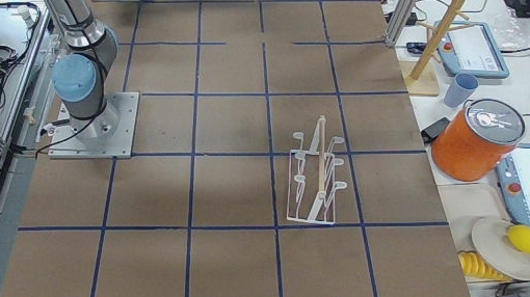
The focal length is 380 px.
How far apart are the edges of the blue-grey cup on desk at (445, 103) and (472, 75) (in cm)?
12.0
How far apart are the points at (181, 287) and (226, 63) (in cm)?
79.1
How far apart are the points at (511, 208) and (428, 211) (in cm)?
28.0
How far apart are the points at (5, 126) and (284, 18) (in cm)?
156.0
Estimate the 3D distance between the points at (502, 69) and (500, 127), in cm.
48.7
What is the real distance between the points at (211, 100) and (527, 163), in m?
1.022
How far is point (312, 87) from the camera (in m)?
1.310
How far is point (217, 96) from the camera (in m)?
1.295
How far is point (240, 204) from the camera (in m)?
1.099
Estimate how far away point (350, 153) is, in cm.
117.8
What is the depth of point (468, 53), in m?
1.446
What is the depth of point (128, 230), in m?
1.061
